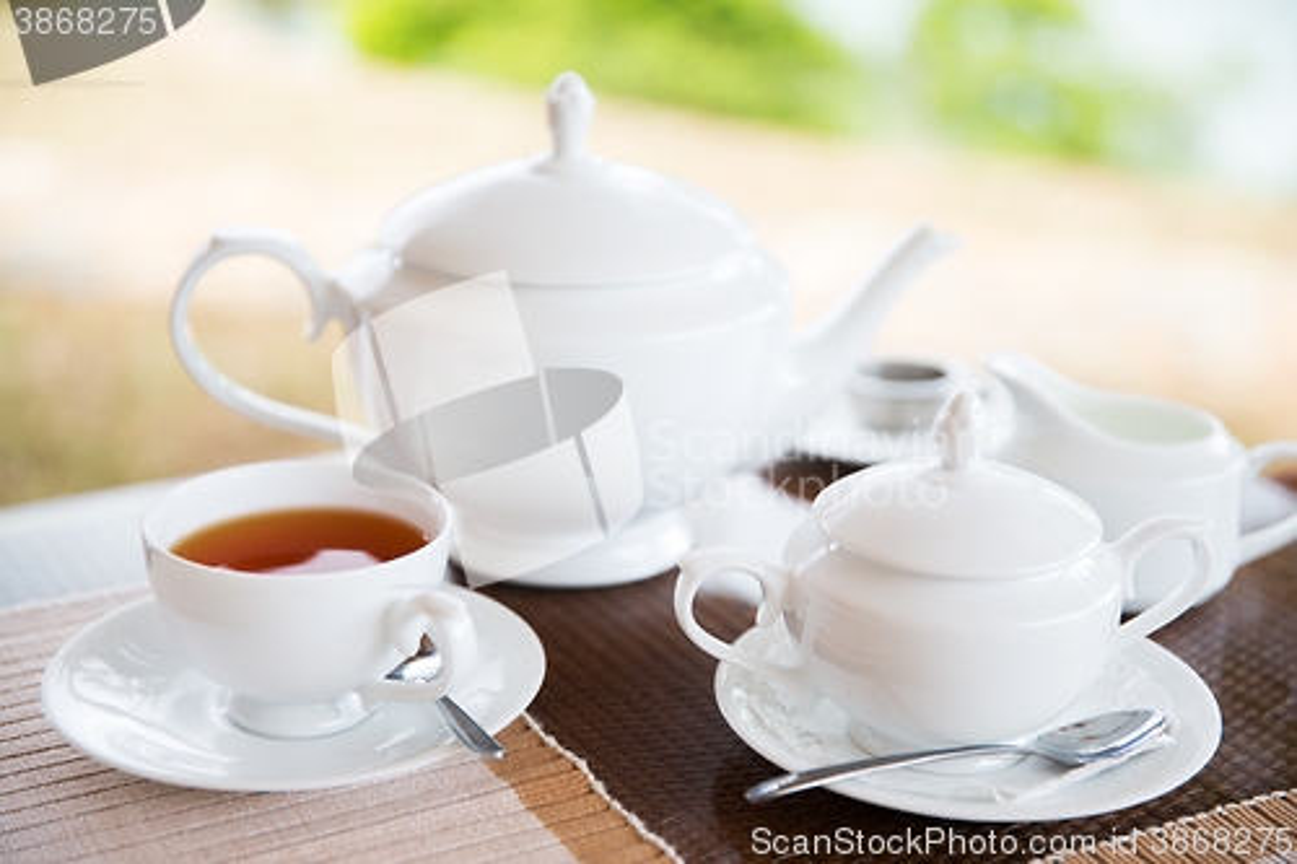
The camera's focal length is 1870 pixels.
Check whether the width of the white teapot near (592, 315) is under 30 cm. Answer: Yes.
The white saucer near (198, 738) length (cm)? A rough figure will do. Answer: 14 cm.
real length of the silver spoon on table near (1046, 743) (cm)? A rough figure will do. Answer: 12 cm.
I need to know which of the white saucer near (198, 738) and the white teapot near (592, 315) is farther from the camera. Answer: The white teapot.
